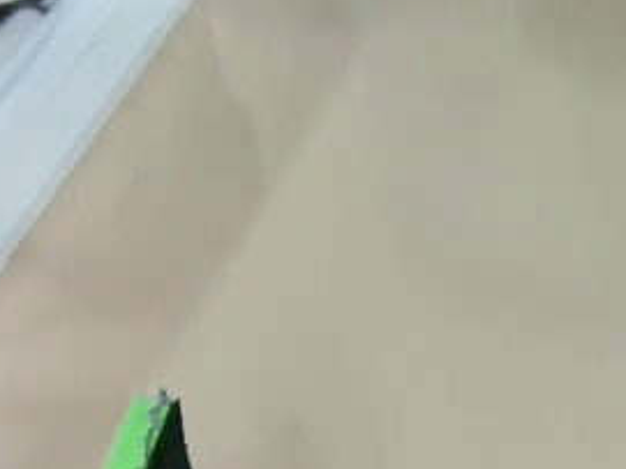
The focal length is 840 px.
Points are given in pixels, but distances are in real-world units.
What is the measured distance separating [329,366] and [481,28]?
8.57 inches

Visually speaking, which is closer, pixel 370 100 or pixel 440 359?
pixel 440 359

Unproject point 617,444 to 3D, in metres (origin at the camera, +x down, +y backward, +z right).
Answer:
(0.105, -0.384, 0.148)

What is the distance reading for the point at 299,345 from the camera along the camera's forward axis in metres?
0.42

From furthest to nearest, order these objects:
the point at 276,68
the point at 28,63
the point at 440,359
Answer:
1. the point at 276,68
2. the point at 440,359
3. the point at 28,63

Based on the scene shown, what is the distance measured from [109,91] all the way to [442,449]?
0.869 feet

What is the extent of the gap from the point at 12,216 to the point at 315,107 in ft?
0.58

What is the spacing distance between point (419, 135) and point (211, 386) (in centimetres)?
17.5

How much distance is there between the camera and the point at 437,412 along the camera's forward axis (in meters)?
0.40

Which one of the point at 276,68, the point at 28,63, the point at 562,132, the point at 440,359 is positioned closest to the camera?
the point at 28,63

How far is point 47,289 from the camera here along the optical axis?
444mm

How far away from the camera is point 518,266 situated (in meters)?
0.42

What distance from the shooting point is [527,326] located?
410 mm

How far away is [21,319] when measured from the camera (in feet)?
1.44

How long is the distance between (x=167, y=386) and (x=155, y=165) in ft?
0.41

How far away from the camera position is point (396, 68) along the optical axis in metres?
0.47

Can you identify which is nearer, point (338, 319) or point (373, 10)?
point (338, 319)

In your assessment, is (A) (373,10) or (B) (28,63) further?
(A) (373,10)

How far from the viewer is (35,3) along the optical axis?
1.565 feet

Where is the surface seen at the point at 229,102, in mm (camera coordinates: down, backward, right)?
(-75, -474, -48)

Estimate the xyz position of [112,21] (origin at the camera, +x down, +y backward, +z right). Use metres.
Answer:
(-0.109, -0.418, -0.106)

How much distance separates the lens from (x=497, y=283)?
420 mm

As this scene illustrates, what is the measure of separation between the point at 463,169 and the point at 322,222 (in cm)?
8.1
